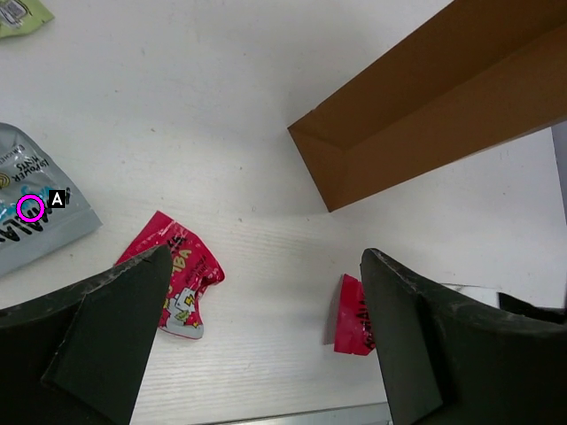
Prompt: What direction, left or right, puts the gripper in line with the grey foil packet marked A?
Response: left

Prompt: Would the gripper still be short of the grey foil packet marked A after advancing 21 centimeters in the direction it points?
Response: no

